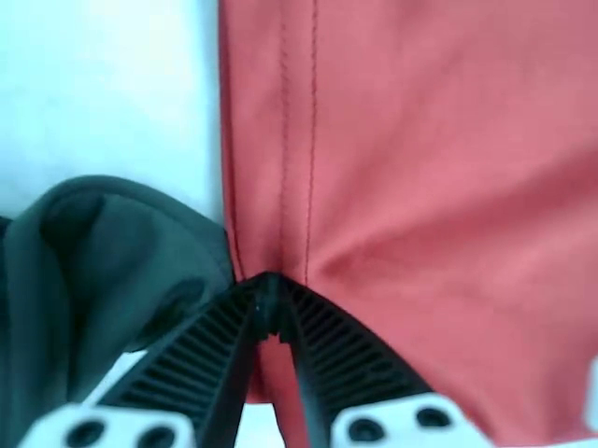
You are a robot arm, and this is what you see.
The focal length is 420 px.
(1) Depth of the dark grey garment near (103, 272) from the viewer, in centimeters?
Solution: ~11.7 cm
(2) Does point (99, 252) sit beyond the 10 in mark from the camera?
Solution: No
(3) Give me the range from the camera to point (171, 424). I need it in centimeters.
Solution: ~7.4 cm
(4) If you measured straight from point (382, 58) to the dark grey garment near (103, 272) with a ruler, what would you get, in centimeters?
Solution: ~9.3 cm
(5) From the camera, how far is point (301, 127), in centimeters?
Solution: ~10.9 cm
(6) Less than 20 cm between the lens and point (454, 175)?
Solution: Yes
